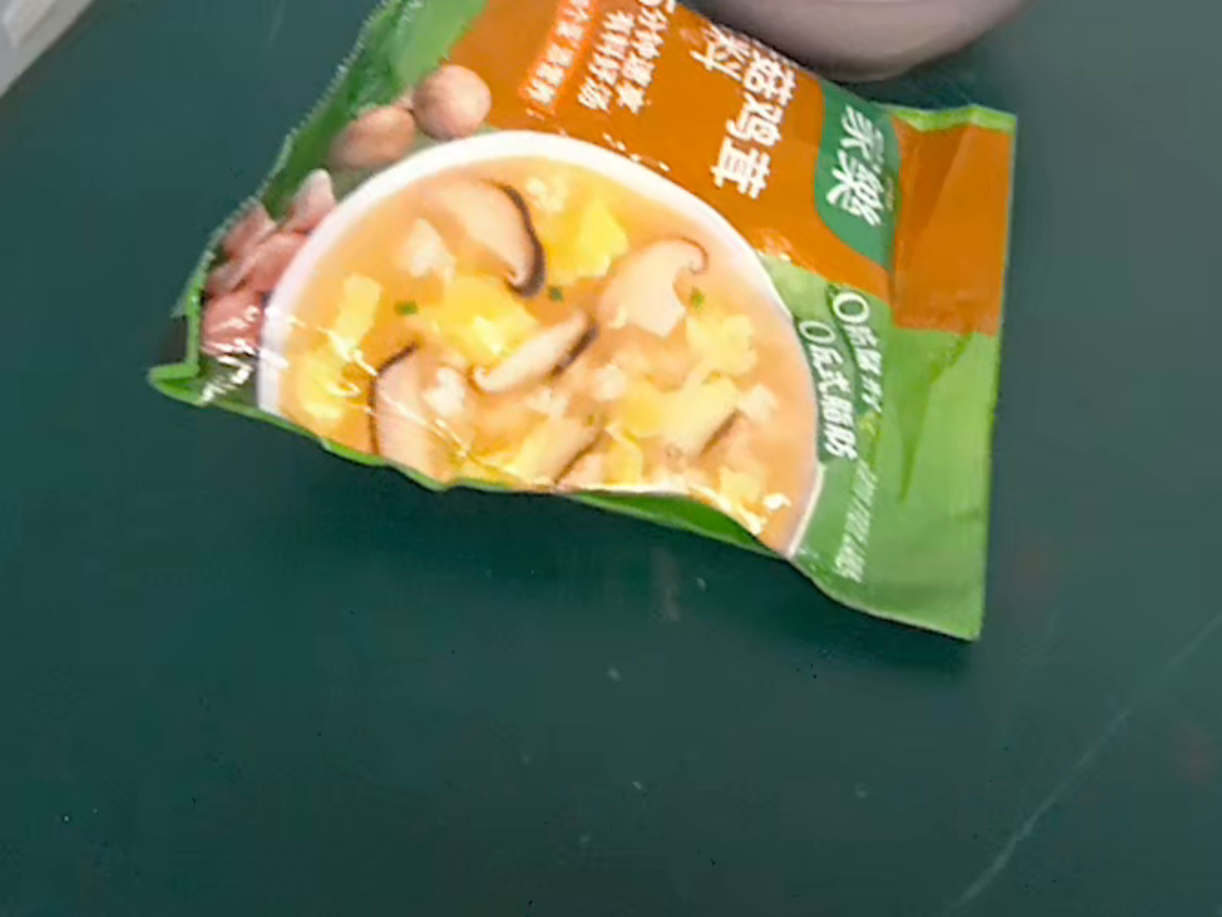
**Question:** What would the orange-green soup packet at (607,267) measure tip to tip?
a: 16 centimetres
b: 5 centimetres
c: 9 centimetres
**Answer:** a

